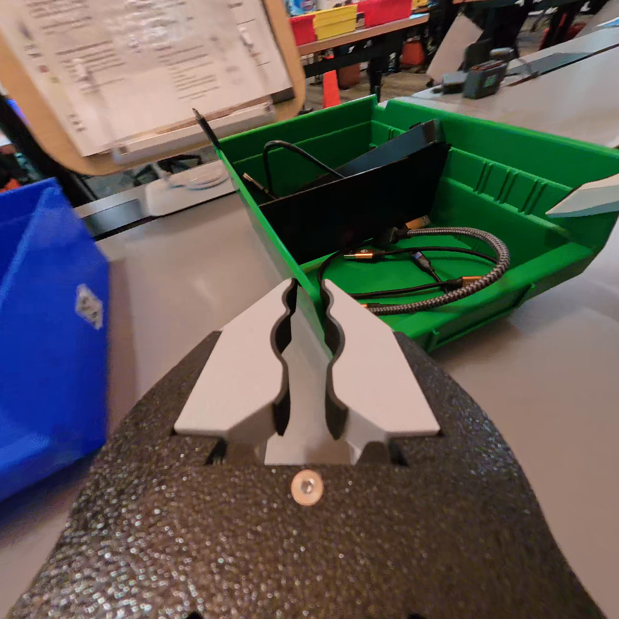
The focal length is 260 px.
Compare the spot at pixel (211, 83) with the spot at pixel (369, 416): which one is closer to the camera? Answer: spot at pixel (369, 416)
Range to the spot at pixel (433, 41)? Answer in centimetres. Leave out the unit. Answer: 394.1
distance camera the spot at pixel (194, 53)
Answer in centimetres. Leave out the unit. Answer: 32.0
Ranking the spot at pixel (89, 391) and the spot at pixel (368, 121) by distance from the camera, which comes out farther? Answer: spot at pixel (368, 121)
If you measured straight from the spot at pixel (369, 416) to the spot at pixel (194, 53) with a ruler, what would you get? Answer in centimetres. Leave out the unit. Answer: 45.5
The spot at pixel (583, 474): more than 30 centimeters from the lens or not? (Y/N) Answer: N
